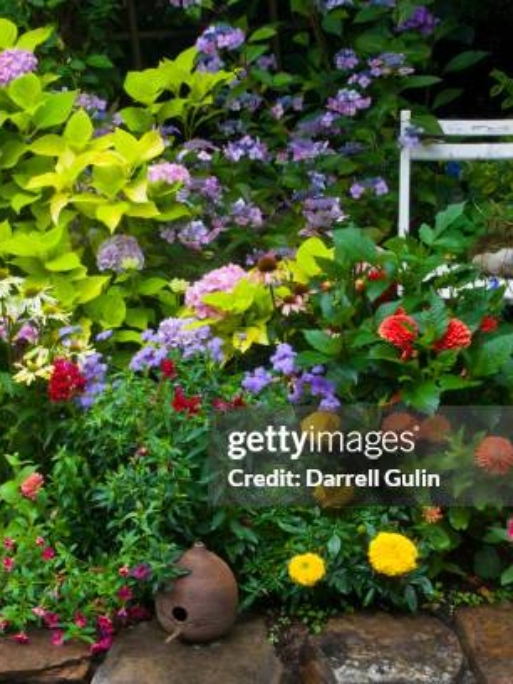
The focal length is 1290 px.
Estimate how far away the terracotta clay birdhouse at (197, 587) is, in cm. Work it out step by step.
Edge pixels: (196, 543), (196, 642)
Physical size ≈ 22.2 cm
Size in pixels = 642 - 543 = 99 px
Depth = focal length · physical size / size in pixels = 1290 · 22.2 / 99 = 289.3 cm
